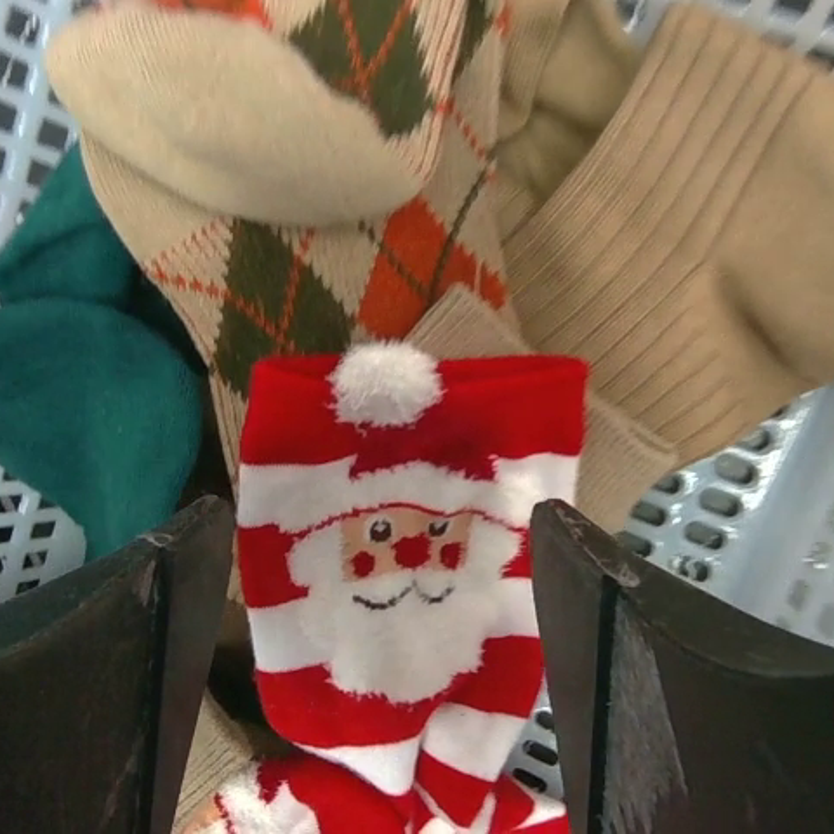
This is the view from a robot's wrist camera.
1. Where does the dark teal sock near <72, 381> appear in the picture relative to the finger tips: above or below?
above
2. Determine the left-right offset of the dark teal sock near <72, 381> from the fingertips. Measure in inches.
left: 2.9 inches
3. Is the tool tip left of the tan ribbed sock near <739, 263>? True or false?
true
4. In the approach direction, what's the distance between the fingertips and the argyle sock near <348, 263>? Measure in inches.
about 2.2 inches
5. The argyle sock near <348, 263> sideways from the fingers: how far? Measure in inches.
left: 0.3 inches
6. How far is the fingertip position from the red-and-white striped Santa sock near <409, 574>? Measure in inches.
about 0.7 inches
